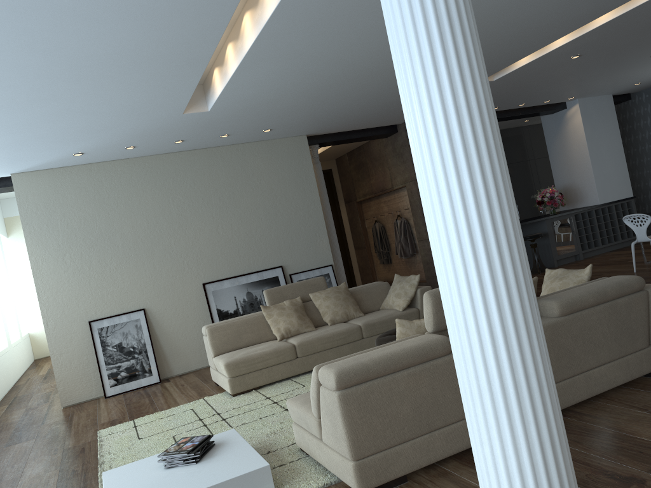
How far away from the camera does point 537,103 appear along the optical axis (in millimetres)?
10261

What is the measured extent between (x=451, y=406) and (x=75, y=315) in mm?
5580

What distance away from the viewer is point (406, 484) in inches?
119

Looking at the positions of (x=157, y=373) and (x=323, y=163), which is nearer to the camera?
(x=157, y=373)

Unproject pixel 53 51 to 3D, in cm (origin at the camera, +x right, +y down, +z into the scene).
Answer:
(-183, -129, 379)

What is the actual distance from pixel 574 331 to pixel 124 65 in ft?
12.2

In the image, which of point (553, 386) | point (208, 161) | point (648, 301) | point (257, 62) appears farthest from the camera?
point (208, 161)

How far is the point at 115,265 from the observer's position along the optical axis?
7.40 metres

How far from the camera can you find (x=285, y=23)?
4157 mm

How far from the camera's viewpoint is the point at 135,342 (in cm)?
735

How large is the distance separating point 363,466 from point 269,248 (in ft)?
18.0

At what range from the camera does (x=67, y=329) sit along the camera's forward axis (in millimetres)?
7127

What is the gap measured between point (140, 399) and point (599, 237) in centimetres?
871

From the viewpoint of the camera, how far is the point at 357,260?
11929 millimetres

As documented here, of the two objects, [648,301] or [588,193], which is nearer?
[648,301]

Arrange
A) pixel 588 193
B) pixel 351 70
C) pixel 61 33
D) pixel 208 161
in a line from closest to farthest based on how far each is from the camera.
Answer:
pixel 61 33 → pixel 351 70 → pixel 208 161 → pixel 588 193

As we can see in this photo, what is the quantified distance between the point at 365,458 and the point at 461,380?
208 centimetres

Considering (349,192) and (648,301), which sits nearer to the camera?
(648,301)

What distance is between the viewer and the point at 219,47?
5.16 metres

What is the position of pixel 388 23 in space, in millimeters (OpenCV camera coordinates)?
(118, -416, 1065)

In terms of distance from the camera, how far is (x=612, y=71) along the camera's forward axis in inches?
344

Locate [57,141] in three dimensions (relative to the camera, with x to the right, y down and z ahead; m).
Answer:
(-2.85, -1.09, 6.00)

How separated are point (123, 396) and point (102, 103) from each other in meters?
3.71
